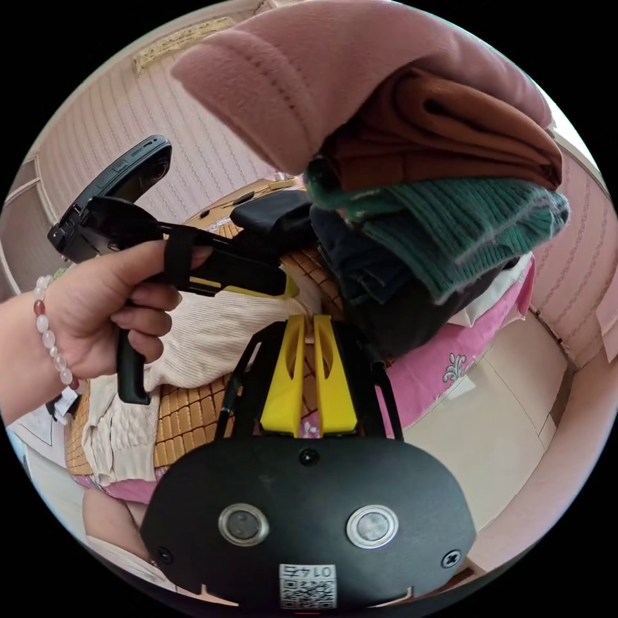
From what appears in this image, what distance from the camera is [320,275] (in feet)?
1.077

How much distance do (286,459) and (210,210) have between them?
167.8cm

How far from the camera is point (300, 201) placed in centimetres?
48.1

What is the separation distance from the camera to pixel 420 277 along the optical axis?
5.27 inches

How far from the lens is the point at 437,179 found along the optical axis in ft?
0.287

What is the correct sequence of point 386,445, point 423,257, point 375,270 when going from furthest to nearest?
1. point 375,270
2. point 423,257
3. point 386,445

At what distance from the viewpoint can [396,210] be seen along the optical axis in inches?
5.18

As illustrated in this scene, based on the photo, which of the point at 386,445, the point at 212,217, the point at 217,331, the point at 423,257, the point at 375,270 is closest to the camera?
the point at 386,445

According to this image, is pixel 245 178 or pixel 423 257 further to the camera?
pixel 245 178

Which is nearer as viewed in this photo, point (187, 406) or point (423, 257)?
point (423, 257)

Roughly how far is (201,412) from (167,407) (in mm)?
93

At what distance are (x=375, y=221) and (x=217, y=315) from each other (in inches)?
12.55

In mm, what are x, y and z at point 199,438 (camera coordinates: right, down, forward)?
(-162, 177, 198)

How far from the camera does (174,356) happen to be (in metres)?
0.296

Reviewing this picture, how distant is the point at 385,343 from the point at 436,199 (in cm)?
14.5

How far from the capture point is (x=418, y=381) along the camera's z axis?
203mm

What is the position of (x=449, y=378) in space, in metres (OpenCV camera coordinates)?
(0.199, 0.089, 0.207)

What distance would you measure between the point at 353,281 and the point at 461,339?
0.607 ft

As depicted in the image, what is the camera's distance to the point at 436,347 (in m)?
0.211

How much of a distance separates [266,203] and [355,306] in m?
0.488

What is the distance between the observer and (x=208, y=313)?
34.5cm

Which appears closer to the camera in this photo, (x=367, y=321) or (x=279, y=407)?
(x=279, y=407)

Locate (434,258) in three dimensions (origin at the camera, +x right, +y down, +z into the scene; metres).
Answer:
(0.099, -0.046, 0.122)
